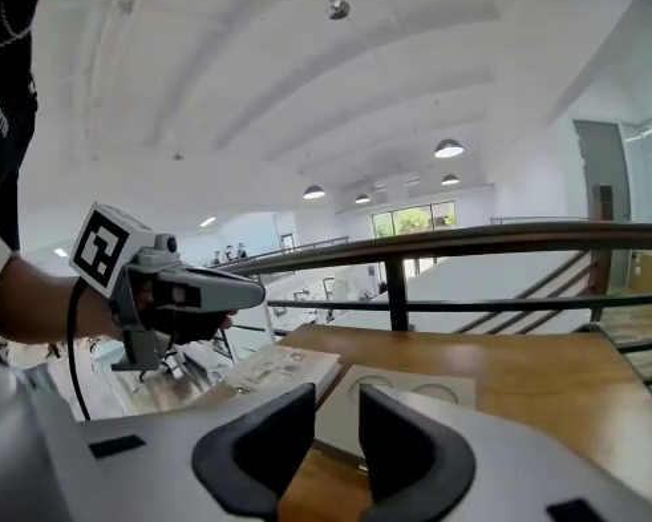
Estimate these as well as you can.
**Depth of the box @ (340,413) from the viewer? Roughly is fine. Spell it out.**
Eleven inches.

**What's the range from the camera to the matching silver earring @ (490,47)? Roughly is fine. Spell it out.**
Not in the image.

